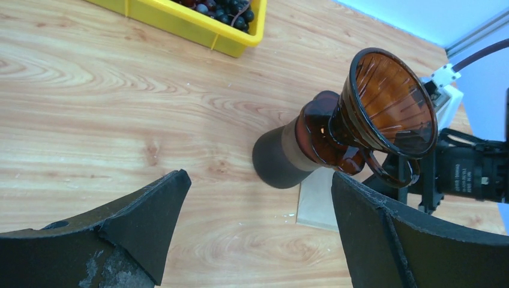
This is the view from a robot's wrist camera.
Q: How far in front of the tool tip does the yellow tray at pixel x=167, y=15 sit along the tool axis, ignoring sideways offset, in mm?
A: 283 mm in the pointing direction.
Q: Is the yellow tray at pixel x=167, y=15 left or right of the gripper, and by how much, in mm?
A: It comes to 127 mm to the left.
